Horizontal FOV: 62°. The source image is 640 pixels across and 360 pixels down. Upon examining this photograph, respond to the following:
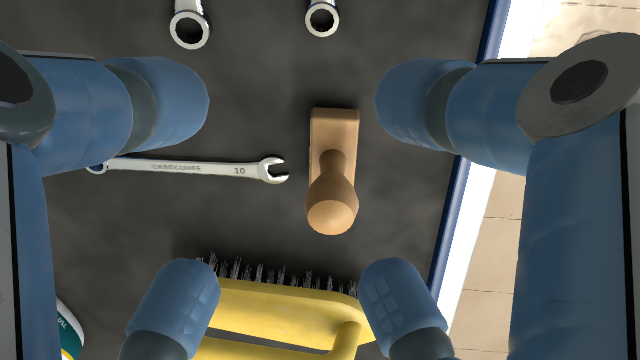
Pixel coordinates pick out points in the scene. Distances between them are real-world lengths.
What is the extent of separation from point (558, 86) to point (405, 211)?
0.312 meters

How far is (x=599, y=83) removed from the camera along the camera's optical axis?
76 millimetres

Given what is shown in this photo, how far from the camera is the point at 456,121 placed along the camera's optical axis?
104 mm

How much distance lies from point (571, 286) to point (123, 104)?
82mm

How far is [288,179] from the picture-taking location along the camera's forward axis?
37.8 centimetres

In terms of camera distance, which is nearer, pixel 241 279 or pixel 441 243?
pixel 441 243

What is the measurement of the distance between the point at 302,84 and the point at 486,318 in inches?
70.71

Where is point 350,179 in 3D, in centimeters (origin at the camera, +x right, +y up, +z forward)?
(2.0, 0.0, 35.4)

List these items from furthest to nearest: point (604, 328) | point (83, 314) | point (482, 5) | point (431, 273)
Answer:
1. point (83, 314)
2. point (431, 273)
3. point (482, 5)
4. point (604, 328)

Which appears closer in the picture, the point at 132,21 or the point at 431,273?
the point at 132,21

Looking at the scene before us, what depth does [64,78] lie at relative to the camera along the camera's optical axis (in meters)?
0.090

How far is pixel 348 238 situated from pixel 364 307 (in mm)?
243

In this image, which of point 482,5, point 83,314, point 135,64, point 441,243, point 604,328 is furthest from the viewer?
point 83,314

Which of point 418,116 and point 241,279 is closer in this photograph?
point 418,116

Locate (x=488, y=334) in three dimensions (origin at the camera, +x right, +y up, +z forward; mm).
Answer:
(622, -570, 1982)

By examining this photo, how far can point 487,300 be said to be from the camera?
1.870m

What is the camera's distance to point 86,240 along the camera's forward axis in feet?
1.385

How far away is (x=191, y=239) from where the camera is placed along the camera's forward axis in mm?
417

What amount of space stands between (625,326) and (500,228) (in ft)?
5.596

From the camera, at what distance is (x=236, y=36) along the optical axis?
315mm

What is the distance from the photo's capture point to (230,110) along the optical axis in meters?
0.346

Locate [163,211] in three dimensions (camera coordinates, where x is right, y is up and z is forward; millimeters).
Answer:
(-117, -23, 401)

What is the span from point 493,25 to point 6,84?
26.9cm
